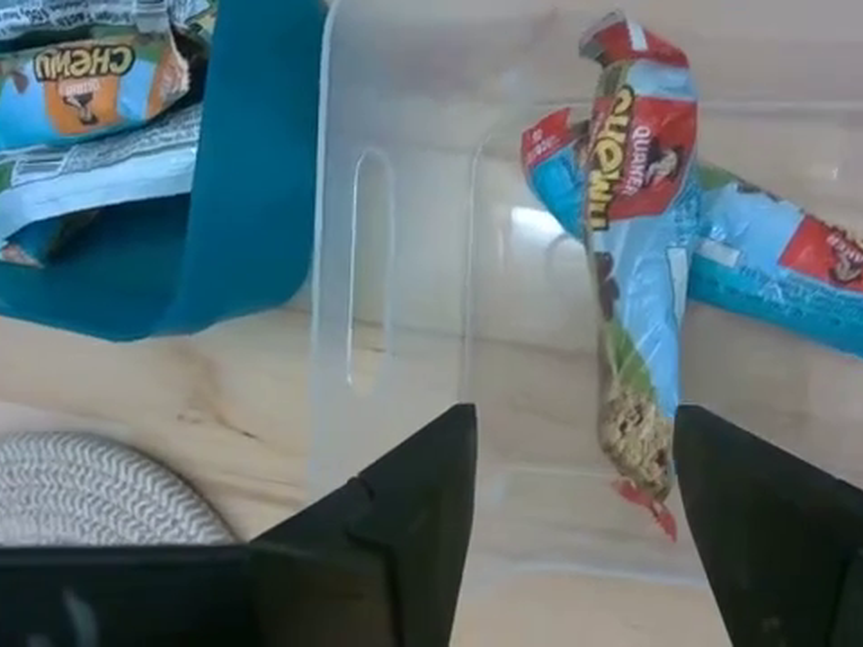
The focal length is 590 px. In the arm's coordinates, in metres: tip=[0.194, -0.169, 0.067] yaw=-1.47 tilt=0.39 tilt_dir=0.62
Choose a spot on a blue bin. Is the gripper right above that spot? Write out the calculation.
Blue bin: pixel (238, 225)
Spot straight below the gripper: (604, 378)
Gap right in the picture ~ -0.096 m
Gap up in the picture ~ 0.045 m
Picture right, in the arm's axes = (cos(yaw), sin(yaw)) = (cos(-1.47), sin(-1.47)) = (0.101, -0.995)
Picture up, in the arm's axes = (-sin(yaw), cos(yaw)) = (0.995, 0.101)
Move = gap right * picture right + gap up * picture up = -0.096 * (0.101, -0.995) + 0.045 * (0.995, 0.101) = (0.035, 0.100) m
New position = tip + move = (0.194, -0.169) + (0.035, 0.100) = (0.229, -0.069) m
Distance to move = sqrt(0.035**2 + 0.100**2) = 0.106 m
Lined up (within 0.02 m)? 0.106 >= 0.02, so no
